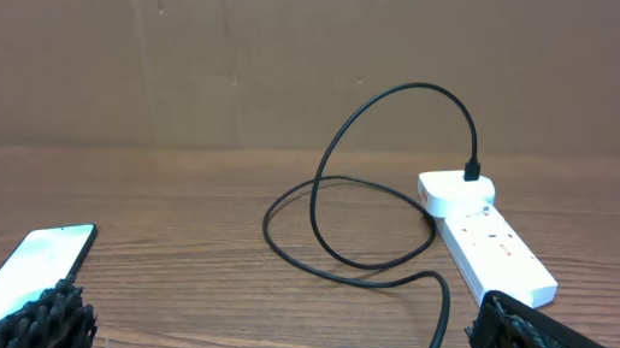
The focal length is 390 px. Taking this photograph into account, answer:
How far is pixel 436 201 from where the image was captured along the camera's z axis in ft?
1.329

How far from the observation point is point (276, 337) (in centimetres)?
30.8

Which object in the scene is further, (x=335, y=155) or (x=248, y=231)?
(x=335, y=155)

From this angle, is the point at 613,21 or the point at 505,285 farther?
the point at 613,21

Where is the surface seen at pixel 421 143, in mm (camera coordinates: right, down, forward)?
(174, -47, 620)

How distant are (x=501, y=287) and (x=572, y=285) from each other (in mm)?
83

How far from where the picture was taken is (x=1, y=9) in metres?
0.582

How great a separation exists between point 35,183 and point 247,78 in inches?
13.66

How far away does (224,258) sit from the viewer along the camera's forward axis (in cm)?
39.4

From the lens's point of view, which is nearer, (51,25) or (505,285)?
(505,285)

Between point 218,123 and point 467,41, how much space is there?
39.2 cm

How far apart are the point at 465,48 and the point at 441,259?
0.316 m

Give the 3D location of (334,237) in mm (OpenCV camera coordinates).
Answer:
(25, 68, 424)

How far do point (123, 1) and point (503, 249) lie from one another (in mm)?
592

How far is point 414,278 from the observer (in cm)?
36.1

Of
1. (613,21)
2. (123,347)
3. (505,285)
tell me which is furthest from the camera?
(613,21)

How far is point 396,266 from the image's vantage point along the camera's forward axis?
38.0cm

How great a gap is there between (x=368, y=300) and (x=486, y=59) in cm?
39.4

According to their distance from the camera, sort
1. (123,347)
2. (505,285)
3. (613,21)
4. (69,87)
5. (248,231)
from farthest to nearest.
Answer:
(69,87), (613,21), (248,231), (505,285), (123,347)

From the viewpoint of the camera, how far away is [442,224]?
0.412 meters

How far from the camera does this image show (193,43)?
57.9 centimetres

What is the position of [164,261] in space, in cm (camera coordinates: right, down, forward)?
(-14.7, 8.9, 38.9)

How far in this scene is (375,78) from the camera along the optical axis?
580 mm
